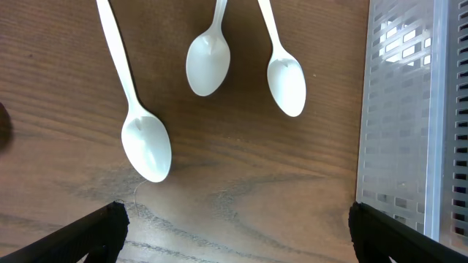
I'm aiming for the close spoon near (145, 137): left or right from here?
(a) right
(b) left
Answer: (b) left
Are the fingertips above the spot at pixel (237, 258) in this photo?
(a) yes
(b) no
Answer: (a) yes
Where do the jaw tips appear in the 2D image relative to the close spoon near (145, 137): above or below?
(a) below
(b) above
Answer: (a) below
